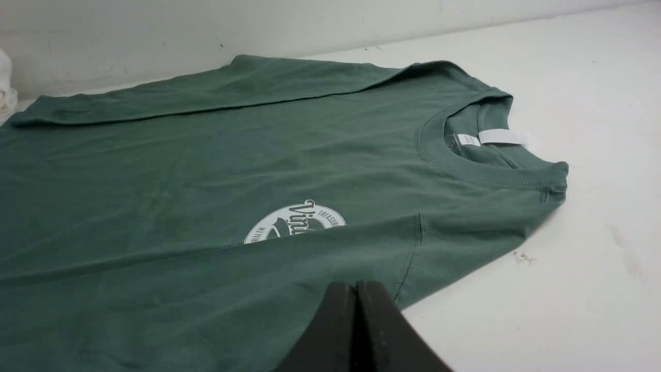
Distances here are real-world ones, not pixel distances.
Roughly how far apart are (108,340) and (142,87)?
507mm

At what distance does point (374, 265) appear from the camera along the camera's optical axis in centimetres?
32.9

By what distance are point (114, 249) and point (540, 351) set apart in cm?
32.7

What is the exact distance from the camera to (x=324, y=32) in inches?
29.04

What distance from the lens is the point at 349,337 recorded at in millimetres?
89

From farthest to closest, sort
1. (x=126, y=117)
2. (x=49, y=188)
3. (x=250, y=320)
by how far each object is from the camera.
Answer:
(x=126, y=117) > (x=49, y=188) > (x=250, y=320)

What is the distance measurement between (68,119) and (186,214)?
0.342 m

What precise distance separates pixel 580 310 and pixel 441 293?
0.081 m

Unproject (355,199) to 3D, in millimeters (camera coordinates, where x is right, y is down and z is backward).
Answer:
(13, 4, -399)

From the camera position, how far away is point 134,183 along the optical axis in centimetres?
47.5

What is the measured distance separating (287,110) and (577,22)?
0.447 metres

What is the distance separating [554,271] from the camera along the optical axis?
30.6 cm

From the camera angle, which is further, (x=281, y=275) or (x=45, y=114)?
(x=45, y=114)

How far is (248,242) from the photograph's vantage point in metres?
0.369

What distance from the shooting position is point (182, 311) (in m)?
0.319

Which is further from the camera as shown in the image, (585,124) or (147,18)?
(147,18)

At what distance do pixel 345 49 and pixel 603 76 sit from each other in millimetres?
385

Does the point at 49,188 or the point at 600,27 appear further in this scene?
the point at 600,27

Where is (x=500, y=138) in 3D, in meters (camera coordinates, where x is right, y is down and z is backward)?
(0.153, -0.053, -0.447)

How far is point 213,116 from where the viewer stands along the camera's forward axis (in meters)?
0.591

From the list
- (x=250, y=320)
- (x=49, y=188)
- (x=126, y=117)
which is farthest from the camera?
(x=126, y=117)

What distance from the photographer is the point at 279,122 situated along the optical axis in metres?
0.548

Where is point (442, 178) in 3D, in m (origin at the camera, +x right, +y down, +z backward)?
(0.090, -0.014, -0.409)
